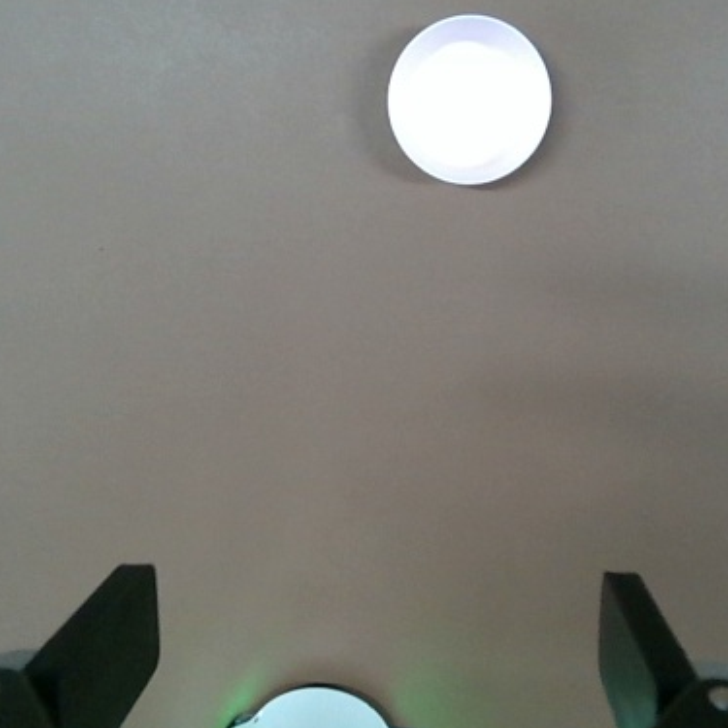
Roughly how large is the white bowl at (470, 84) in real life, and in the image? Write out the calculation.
True size ≈ 12.2 cm
Edge pixels: (469, 16), (469, 183)
Size in the image = 183 − 16 = 167 px
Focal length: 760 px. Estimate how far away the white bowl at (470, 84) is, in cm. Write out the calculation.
Depth = focal length × true size ÷ size in the image = 760 × 12.2 ÷ 167 = 55.5 cm
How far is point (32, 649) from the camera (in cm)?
71.5
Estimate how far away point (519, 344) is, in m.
0.638
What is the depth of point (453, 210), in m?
0.612
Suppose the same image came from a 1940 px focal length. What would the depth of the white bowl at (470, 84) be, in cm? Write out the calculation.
Depth = focal length × true size ÷ size in the image = 1940 × 12.2 ÷ 167 = 141.7 cm
